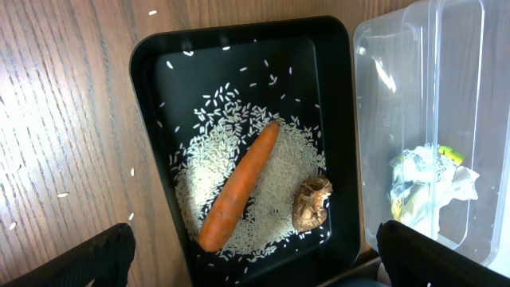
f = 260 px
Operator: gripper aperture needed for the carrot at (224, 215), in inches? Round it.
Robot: 1 in
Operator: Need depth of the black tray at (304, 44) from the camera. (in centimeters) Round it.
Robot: 26 cm
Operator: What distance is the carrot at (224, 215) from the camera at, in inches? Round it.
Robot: 9 in
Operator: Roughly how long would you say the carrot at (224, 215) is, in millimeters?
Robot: 132 mm
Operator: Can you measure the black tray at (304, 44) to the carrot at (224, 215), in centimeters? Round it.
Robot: 18 cm
